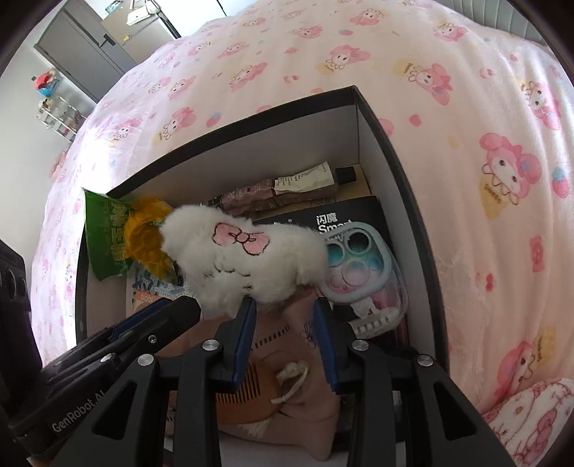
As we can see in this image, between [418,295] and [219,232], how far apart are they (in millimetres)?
111

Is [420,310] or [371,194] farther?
[371,194]

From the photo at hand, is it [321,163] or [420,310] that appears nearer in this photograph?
[420,310]

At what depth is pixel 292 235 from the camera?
0.378 ft

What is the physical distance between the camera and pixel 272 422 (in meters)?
0.110

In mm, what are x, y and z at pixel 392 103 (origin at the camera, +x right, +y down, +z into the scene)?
(124, -165, 196)

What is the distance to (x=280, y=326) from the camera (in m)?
0.121

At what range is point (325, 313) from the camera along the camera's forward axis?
0.099m

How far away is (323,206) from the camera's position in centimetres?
16.1

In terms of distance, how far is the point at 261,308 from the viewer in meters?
0.120

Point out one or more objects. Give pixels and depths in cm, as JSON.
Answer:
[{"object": "blanket", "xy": [448, 108], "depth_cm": 16.6}, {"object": "toy", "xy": [248, 259], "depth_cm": 11.1}]

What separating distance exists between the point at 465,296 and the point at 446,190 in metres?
0.093

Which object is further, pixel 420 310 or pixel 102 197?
pixel 102 197

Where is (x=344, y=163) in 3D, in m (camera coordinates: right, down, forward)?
(0.053, -0.074, 0.186)

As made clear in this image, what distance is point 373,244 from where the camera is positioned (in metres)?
0.137

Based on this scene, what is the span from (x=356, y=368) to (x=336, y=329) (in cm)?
2.2

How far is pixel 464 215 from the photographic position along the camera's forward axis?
5.71 inches

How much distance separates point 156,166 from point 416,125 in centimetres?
25.4
